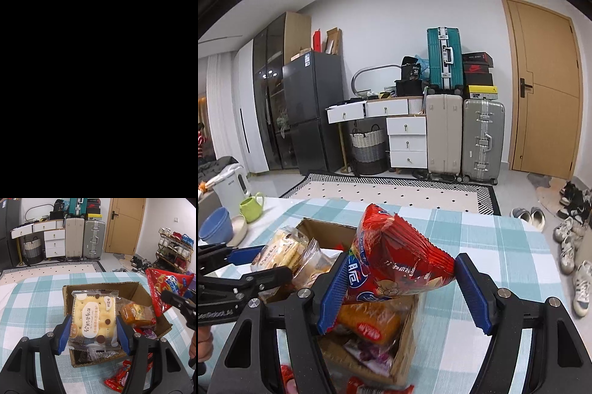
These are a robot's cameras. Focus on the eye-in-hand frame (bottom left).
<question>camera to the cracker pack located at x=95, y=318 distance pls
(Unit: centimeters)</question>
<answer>11.5 cm or so.</answer>
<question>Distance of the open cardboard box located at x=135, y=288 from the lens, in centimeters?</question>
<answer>25.8 cm.</answer>
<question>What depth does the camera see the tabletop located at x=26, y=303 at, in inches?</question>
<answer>The depth is 10.2 in.</answer>
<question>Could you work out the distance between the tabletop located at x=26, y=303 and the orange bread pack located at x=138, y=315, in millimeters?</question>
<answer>My estimate is 345 mm.</answer>
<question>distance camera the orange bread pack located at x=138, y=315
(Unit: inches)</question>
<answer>5.7 in.</answer>
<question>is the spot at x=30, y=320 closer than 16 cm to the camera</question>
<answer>Nope.</answer>
